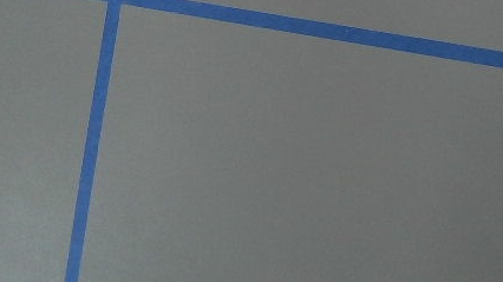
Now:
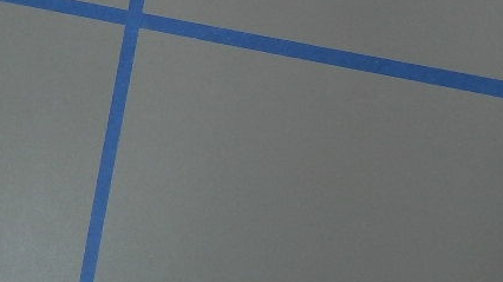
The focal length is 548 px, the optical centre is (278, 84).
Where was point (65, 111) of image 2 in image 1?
[53, 85]
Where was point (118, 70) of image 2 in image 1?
[102, 45]
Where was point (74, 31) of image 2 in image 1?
[60, 9]
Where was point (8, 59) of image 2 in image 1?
out of view
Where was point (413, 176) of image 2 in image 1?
[383, 138]
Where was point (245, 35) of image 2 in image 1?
[221, 9]
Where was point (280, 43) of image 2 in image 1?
[255, 15]
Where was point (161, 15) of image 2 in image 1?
out of view
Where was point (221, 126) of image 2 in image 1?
[201, 96]
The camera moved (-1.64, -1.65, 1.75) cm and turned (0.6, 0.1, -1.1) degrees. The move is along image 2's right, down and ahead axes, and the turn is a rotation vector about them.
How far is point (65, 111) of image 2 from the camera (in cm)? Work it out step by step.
Match in image 1: (53, 85)
Lens distortion: small
Corrected for the turn = (53, 85) rotated by (-0.6, -0.1, 1.1) degrees = (52, 86)
Shift in y = 86 − 111 = -25 px
Pixels from centre = 86 − 84 = 2 px
Depth = (focal length × move down − pixels from centre × move ahead) / shift = (548 × (-1.65) − 2 × 1.75) / (-25) = (-904.2 − 3.5) / (-25) = -907.7 / (-25) = 36.3 cm
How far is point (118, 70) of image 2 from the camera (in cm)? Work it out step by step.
Match in image 1: (102, 45)
Lens distortion: small
Corrected for the turn = (102, 45) rotated by (-0.6, -0.1, 1.1) degrees = (102, 47)
Shift in y = 47 − 70 = -23 px
Pixels from centre = 47 − 84 = -37 px
Depth = (focal length × move down − pixels from centre × move ahead) / shift = (548 × (-1.65) − (-37) × 1.75) / (-23) = (-904.2 − (-64.75)) / (-23) = -839.45 / (-23) = 36.5 cm
